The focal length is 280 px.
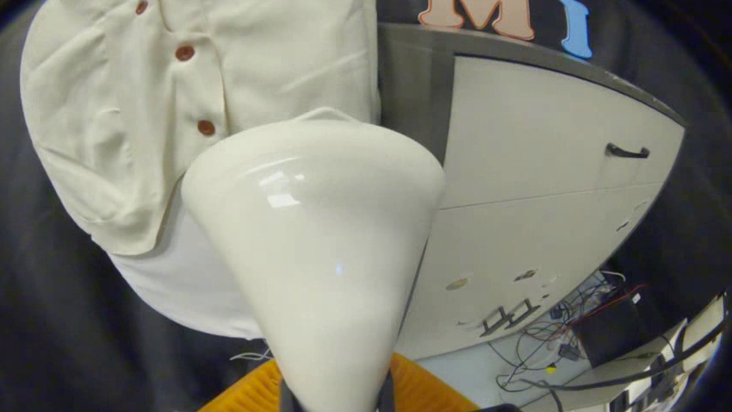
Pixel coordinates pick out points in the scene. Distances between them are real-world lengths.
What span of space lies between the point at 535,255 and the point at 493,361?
766mm

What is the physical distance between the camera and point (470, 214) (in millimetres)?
218

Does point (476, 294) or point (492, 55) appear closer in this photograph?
point (492, 55)

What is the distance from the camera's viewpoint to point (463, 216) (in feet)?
0.72

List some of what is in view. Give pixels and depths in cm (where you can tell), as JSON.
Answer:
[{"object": "white cabinet", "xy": [542, 203], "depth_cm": 22.4}, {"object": "dark box", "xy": [593, 332]}, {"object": "white under-layer", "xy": [180, 290], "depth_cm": 26.9}, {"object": "cream shirt", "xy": [180, 74], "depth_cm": 14.1}, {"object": "white garment steamer", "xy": [318, 255], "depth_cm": 9.8}]

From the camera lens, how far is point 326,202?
0.339 feet

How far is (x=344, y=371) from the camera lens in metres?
0.09

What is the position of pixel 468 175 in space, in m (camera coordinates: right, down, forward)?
(0.072, -0.026, 0.186)

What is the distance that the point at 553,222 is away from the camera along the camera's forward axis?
0.25 meters

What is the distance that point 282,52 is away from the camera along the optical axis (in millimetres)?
151

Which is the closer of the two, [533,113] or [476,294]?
[533,113]

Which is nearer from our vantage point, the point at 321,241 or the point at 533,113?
the point at 321,241

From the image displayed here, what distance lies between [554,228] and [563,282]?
0.26 metres

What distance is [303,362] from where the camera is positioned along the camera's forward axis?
88mm

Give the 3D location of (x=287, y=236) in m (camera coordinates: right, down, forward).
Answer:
(-0.029, 0.013, 0.100)

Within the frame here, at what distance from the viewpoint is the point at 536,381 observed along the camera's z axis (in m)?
0.69

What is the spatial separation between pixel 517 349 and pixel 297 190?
1.08 metres

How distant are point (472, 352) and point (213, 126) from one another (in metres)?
1.00
